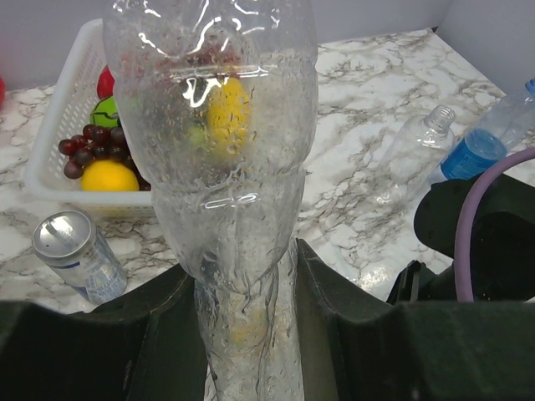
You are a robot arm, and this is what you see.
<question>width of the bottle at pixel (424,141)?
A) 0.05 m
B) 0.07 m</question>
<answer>B</answer>
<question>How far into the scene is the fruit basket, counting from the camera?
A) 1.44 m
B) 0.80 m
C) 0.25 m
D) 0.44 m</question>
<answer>D</answer>
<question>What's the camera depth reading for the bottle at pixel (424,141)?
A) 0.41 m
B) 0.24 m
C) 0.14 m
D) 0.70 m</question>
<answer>A</answer>
